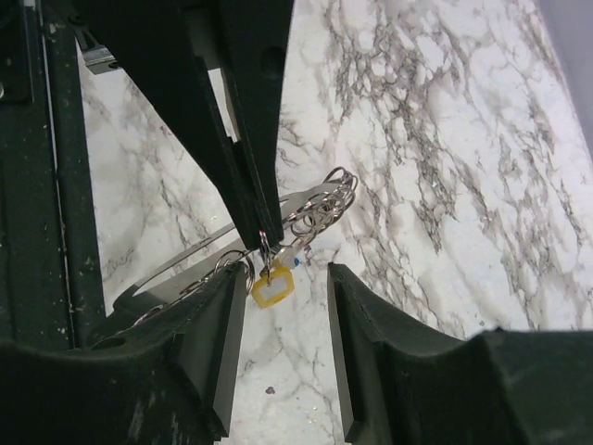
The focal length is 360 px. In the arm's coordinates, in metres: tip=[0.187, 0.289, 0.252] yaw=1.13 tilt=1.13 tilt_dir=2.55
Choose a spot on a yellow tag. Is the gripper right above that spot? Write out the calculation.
Yellow tag: at (266, 296)
Going straight down, the gripper lands at: (272, 278)
Error right in the image ≈ 0.000 m
Error up in the image ≈ -0.008 m
Image right, in the arm's axes = (cos(yaw), sin(yaw)) = (cos(1.13), sin(1.13)) = (0.427, 0.904)
Image up, in the arm's axes = (-sin(yaw), cos(yaw)) = (-0.904, 0.427)
Move = error right × image right + error up × image up = 0.000 × (0.427, 0.904) + (-0.008) × (-0.904, 0.427) = (0.007, -0.003) m
Target = tip + move = (0.187, 0.289) + (0.007, -0.003) = (0.194, 0.286) m
Length of the move = √(0.007² + (-0.003)²) = 0.008 m
Lined up (within 0.02 m)? 0.008 < 0.02, so yes
